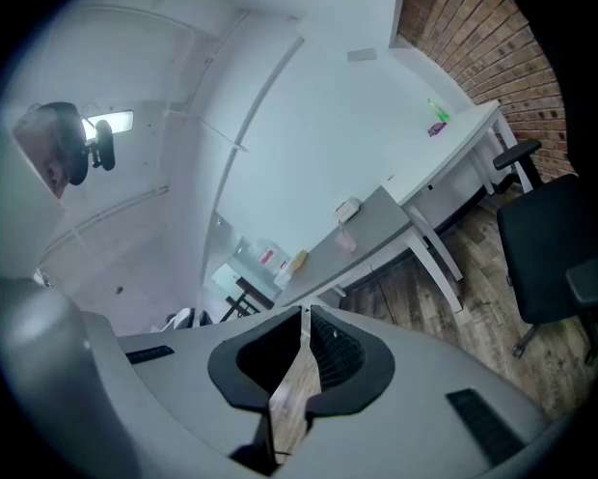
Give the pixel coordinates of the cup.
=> <346, 242>
